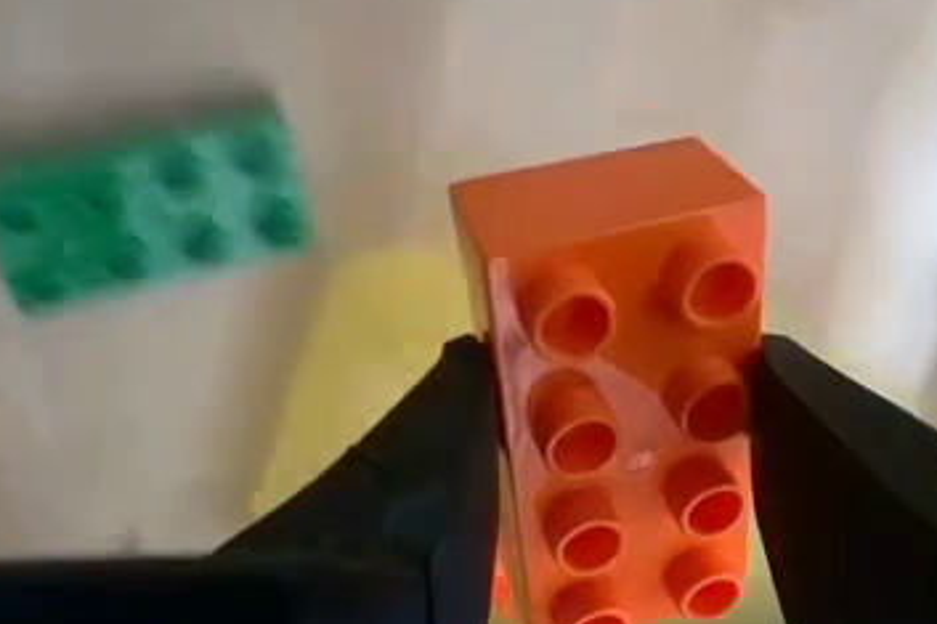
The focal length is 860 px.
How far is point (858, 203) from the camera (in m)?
0.281
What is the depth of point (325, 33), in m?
0.200
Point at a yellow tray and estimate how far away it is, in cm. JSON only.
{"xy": [378, 367], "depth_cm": 24.1}
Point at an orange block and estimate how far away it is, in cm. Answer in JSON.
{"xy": [617, 386], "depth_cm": 9.5}
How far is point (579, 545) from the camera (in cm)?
10.1
